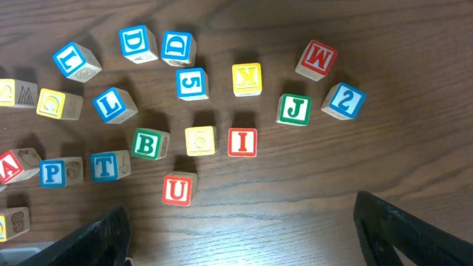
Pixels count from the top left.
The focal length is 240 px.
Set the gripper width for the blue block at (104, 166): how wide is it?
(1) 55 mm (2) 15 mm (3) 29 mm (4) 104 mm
(3) 29 mm
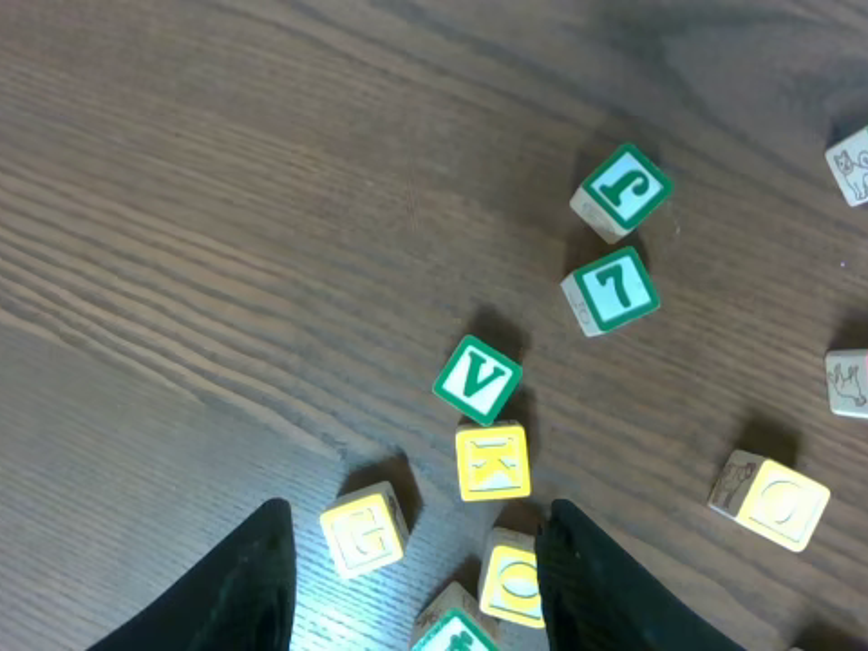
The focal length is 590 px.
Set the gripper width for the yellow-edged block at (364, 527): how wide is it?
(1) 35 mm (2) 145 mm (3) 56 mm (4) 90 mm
(1) 35 mm
